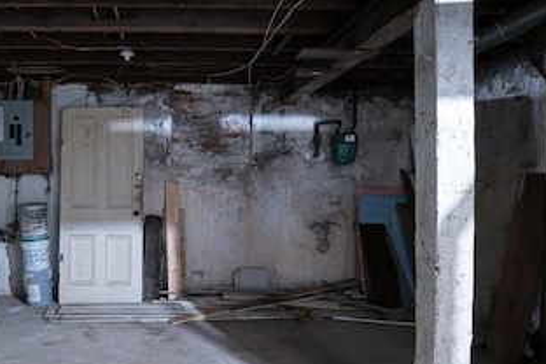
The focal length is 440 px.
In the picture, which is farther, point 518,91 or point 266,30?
point 518,91

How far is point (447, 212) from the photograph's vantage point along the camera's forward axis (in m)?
2.25

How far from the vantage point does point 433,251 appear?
227 centimetres

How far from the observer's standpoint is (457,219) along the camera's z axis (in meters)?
2.26

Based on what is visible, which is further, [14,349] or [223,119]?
[223,119]

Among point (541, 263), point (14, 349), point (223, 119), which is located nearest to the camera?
point (14, 349)

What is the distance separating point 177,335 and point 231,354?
579 millimetres

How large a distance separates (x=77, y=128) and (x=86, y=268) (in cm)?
152

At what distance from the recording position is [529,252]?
12.5 feet

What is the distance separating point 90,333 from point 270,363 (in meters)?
1.50

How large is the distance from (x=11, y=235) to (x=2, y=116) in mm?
1300

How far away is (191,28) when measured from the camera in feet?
10.1

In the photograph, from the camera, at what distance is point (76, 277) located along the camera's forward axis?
419 centimetres

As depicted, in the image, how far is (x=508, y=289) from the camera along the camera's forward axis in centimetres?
387

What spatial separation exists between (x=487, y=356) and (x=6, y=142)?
473cm

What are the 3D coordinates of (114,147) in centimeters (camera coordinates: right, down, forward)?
(-174, -37, 456)

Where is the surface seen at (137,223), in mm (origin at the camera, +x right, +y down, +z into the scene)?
(-1447, 436, 4444)

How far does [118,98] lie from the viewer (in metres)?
4.74

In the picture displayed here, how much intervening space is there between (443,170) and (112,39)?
8.60ft

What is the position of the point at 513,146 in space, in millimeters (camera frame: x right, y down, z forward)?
(1783, -263, 4119)

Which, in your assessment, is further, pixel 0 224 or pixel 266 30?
pixel 0 224

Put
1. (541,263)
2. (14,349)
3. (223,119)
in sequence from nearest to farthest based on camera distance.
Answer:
1. (14,349)
2. (541,263)
3. (223,119)

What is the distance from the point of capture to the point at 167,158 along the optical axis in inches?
192
